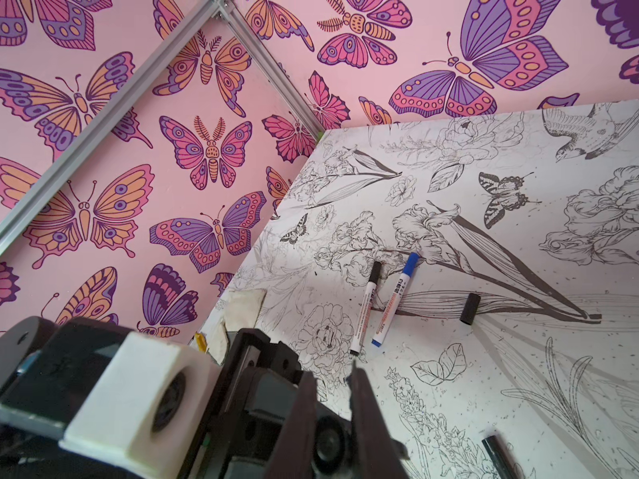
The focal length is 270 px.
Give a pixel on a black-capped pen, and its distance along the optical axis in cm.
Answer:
(365,309), 40.1 cm

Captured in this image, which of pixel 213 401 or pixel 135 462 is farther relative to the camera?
pixel 213 401

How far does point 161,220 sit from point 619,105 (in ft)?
2.742

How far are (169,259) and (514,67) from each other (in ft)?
2.554

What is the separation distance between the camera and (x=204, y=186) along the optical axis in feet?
2.276

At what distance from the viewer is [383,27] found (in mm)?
459

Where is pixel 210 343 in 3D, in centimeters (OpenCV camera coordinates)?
(-23.5, 21.2, 60.4)

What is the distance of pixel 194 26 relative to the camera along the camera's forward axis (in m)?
0.586

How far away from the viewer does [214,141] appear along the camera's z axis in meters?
0.685

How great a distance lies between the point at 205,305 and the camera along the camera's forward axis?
765 millimetres

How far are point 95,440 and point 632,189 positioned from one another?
46.2cm

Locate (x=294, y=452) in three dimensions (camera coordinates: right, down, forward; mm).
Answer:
(-6, 46, 63)

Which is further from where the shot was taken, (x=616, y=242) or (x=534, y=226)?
(x=534, y=226)

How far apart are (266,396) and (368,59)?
1.912 ft

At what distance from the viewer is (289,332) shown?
0.489 metres

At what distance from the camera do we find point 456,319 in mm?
328

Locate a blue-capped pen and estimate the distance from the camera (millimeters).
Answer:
(395, 299), 378 millimeters

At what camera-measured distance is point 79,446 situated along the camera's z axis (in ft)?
0.256

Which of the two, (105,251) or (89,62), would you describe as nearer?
(89,62)
